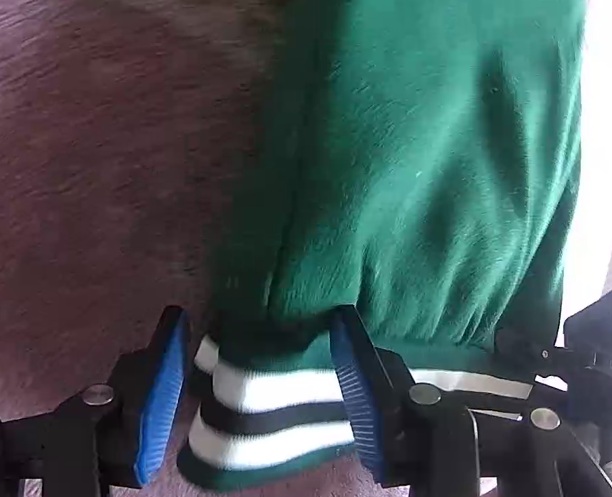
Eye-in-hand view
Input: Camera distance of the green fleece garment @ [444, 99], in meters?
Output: About 0.149 meters from the camera.
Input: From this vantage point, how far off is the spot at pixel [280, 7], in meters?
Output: Estimated at 0.158 meters.
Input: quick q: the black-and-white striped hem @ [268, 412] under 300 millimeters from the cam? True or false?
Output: True
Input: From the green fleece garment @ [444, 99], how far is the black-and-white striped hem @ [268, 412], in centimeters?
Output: Approximately 13.2 centimeters.
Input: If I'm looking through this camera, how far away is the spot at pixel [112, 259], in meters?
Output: Its depth is about 0.143 meters.
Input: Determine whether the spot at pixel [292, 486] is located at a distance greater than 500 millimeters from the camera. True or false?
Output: False
